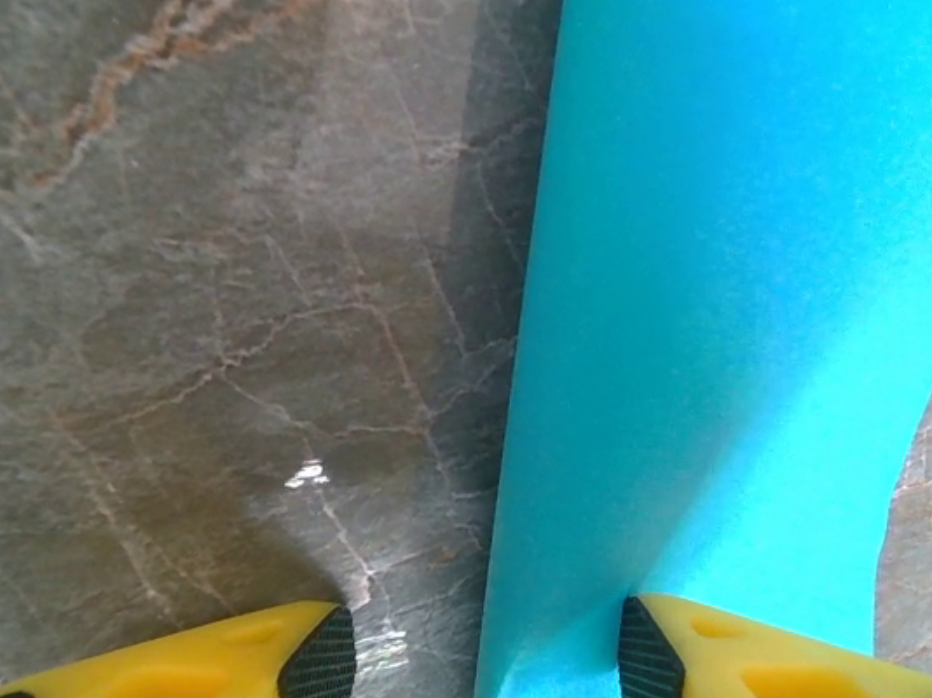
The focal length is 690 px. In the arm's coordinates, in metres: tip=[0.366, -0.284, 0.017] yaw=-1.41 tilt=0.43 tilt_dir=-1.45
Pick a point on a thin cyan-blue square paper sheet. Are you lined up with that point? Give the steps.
Thin cyan-blue square paper sheet: at (791, 159)
Where the gripper would land: (469, 606)
Error right in the image: about 0.044 m
Error up in the image: about 0.058 m
Image right, in the arm's axes = (cos(yaw), sin(yaw)) = (cos(-1.41), sin(-1.41)) = (0.160, -0.987)
Image up, in the arm's axes = (-sin(yaw), cos(yaw)) = (0.987, 0.160)
Move = error right * image right + error up * image up = 0.044 * (0.160, -0.987) + 0.058 * (0.987, 0.160) = (0.064, -0.034) m
Goal = tip + move = (0.366, -0.284) + (0.064, -0.034) = (0.430, -0.318) m
Length of the move = sqrt(0.064^2 + (-0.034)^2) = 0.072 m
Lined up (within 0.02 m)? 0.072 >= 0.02, so no
